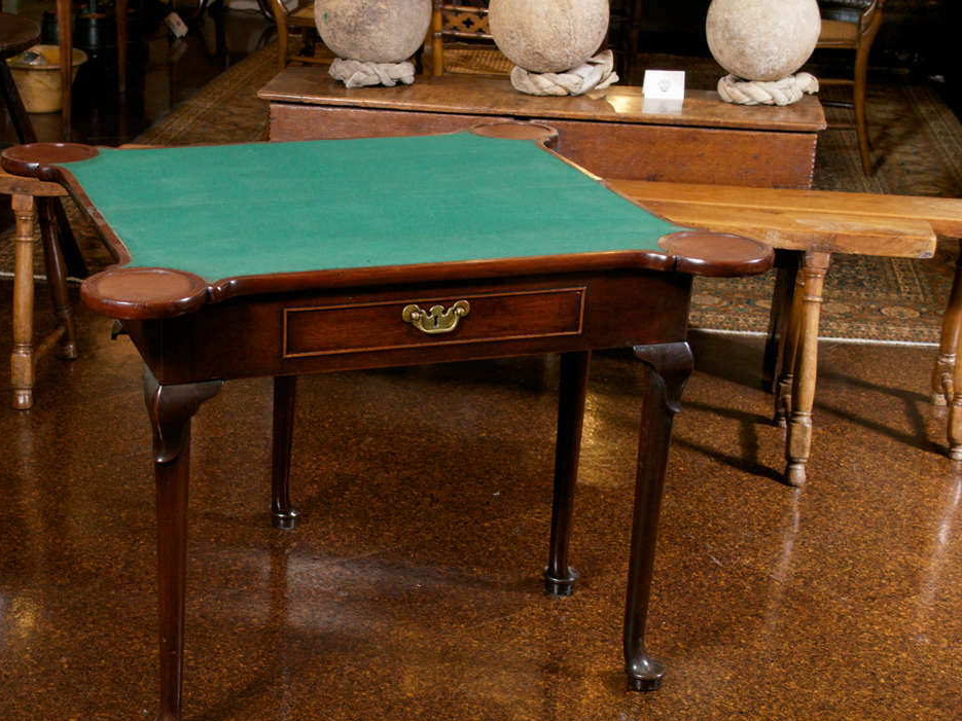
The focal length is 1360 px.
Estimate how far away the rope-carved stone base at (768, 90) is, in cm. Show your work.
Edge pixels: (716, 91), (819, 87)
Real size ~ 28.2 cm
Size in the image = sqrt((819 - 716)**2 + (91 - 87)**2) = 103 px
Depth = focal length * real size / size in the image = 1360 * 28.2 / 103 = 372.3 cm
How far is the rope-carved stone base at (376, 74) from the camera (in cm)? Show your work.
Edge pixels: (328, 72), (415, 75)
Real size ~ 24.8 cm
Size in the image = sqrt((415 - 328)**2 + (75 - 72)**2) = 87 px
Depth = focal length * real size / size in the image = 1360 * 24.8 / 87 = 387.7 cm
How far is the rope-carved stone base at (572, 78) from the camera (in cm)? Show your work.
Edge pixels: (512, 86), (614, 69)
Real size ~ 29.1 cm
Size in the image = sqrt((614 - 512)**2 + (86 - 69)**2) = 103 px
Depth = focal length * real size / size in the image = 1360 * 29.1 / 103 = 384.2 cm
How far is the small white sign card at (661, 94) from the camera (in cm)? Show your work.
Edge pixels: (663, 70), (663, 113)
Real size ~ 12.2 cm
Size in the image = 113 - 70 = 43 px
Depth = focal length * real size / size in the image = 1360 * 12.2 / 43 = 385.9 cm
